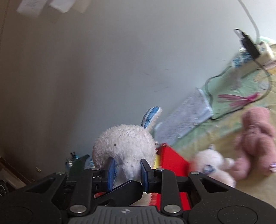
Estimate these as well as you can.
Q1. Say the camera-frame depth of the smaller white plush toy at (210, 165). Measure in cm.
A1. 28.6

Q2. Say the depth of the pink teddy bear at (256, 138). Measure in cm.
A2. 23.9

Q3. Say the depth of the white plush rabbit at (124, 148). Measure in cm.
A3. 14.1

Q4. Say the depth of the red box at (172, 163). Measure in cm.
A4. 32.5

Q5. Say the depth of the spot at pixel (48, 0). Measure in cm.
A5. 31.0

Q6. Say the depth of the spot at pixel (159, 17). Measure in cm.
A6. 56.4

